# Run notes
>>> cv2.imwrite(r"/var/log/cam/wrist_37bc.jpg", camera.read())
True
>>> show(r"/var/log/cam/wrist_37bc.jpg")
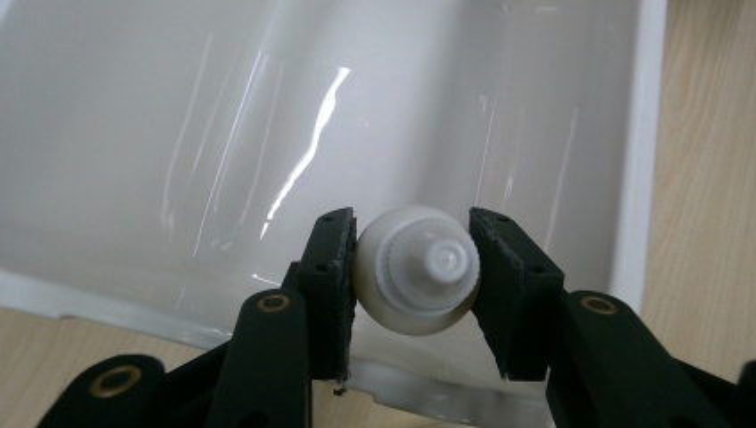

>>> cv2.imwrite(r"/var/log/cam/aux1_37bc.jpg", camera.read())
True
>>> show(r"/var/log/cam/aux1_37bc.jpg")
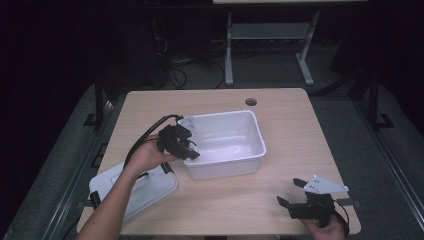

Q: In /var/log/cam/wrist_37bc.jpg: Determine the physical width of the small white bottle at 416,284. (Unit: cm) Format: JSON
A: {"estimate_cm": 2.7}
